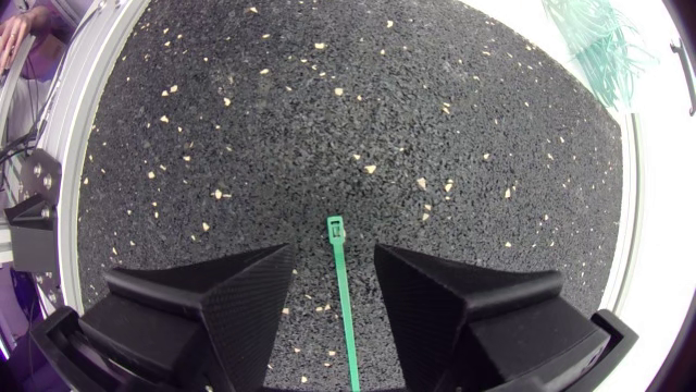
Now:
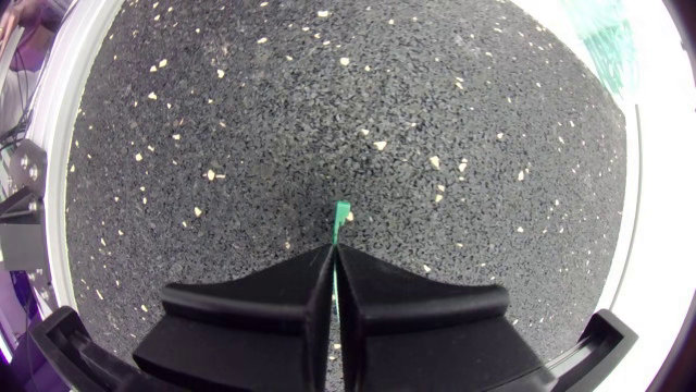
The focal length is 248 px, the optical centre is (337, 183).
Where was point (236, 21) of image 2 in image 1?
[241, 52]
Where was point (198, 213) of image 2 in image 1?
[206, 228]
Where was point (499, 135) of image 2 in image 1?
[485, 156]
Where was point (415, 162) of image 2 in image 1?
[403, 184]
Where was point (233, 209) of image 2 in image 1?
[238, 225]
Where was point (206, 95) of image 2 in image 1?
[213, 121]
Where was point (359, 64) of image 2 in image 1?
[352, 94]
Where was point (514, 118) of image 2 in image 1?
[501, 138]
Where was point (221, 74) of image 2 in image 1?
[227, 102]
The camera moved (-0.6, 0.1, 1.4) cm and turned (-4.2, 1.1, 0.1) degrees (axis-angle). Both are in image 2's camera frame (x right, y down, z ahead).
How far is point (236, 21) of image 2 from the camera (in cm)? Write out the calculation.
In image 1: (241, 52)
Lens distortion: too large to triangulate
Depth ≈ 11.8 cm
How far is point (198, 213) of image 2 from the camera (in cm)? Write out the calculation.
In image 1: (206, 228)
Lens distortion: too large to triangulate
Depth ≈ 12.0 cm
